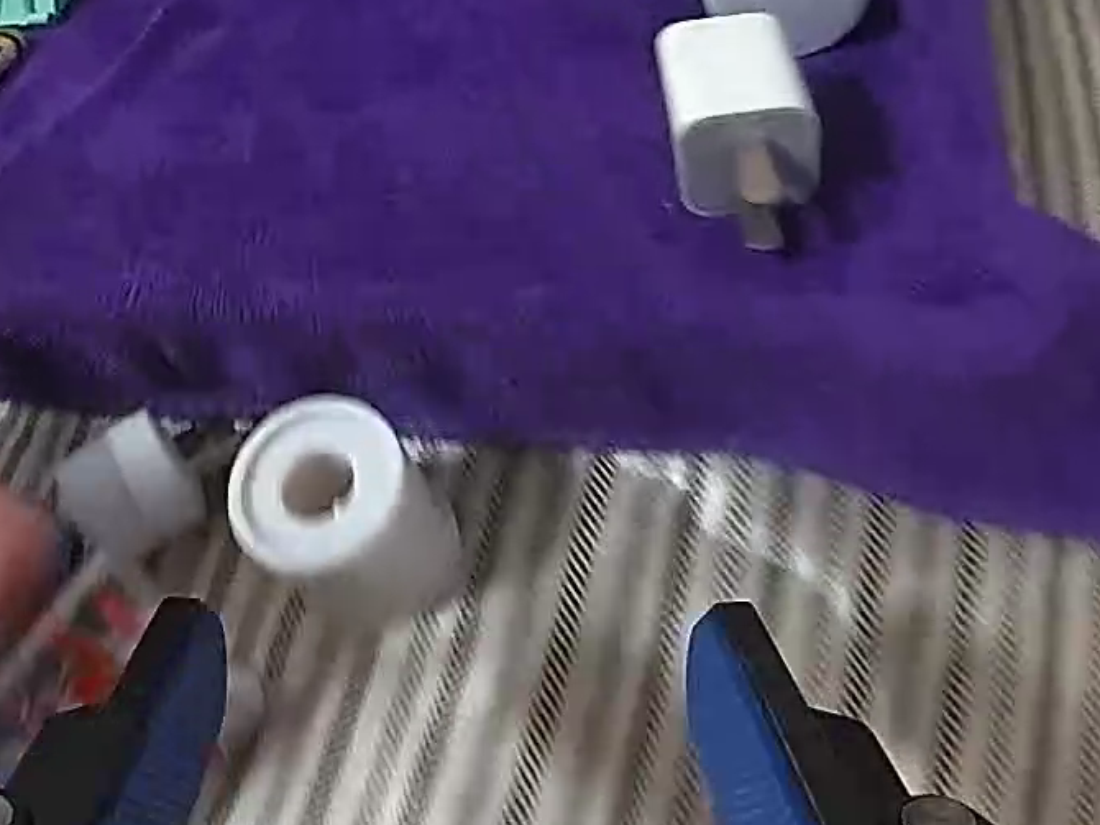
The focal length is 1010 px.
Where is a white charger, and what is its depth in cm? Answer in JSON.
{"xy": [742, 115], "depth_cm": 17.0}
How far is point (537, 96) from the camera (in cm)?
22.2
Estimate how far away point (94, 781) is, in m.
0.081
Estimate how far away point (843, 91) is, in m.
0.201
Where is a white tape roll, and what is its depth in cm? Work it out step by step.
Pixel: (332, 508)
Opposite edges: (268, 569), (412, 469)
Apparent span = √((412 − 268)² + (569 − 469)²) = 175 px
True span ≈ 2.6 cm
Depth = focal length × true span ÷ apparent span = 1010 × 2.6 ÷ 175 = 15.0 cm
